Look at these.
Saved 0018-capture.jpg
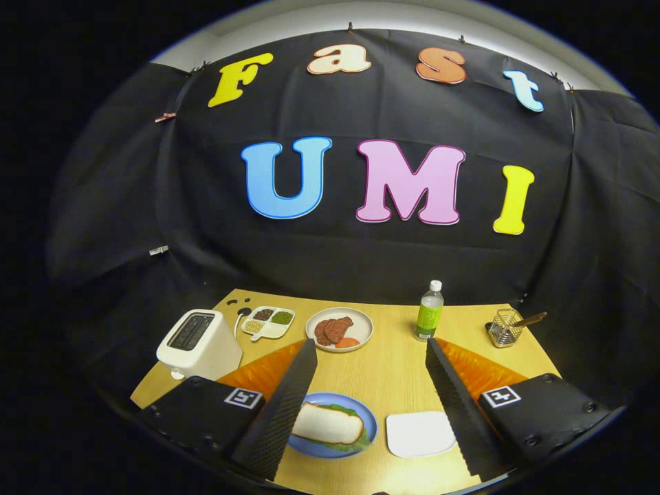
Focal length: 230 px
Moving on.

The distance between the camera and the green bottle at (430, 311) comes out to twenty inches.
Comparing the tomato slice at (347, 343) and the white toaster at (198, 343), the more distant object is the tomato slice.
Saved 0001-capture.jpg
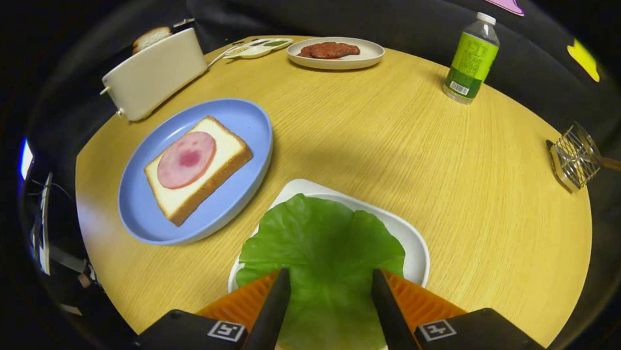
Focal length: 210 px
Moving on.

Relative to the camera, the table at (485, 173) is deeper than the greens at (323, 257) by two inches.
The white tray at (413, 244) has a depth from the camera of six inches.
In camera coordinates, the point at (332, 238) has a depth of six inches.
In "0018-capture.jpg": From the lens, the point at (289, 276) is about thirty-five inches away.
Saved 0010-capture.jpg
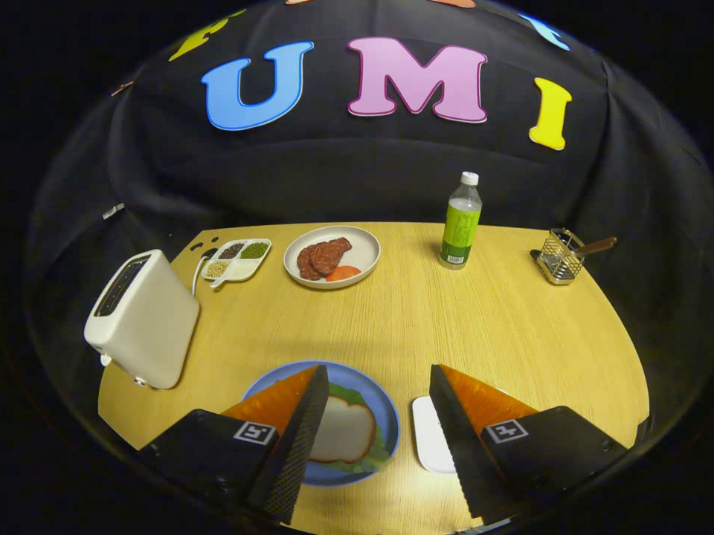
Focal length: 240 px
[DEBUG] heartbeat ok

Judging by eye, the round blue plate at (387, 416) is ten inches from the camera.
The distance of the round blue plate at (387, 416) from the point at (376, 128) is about twenty-six inches.
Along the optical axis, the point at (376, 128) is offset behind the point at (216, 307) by three inches.
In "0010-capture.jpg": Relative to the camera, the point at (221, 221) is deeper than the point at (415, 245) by seven inches.
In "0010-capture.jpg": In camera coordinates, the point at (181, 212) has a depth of twenty-seven inches.
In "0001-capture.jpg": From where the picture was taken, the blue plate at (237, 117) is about ten inches away.
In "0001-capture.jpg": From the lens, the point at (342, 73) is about fourteen inches away.
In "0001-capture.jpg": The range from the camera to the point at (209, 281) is seven inches.
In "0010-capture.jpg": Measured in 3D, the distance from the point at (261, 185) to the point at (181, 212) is fifteen inches.
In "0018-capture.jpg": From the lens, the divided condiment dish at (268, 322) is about twenty-seven inches away.
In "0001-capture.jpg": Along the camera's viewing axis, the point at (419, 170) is eight inches out.
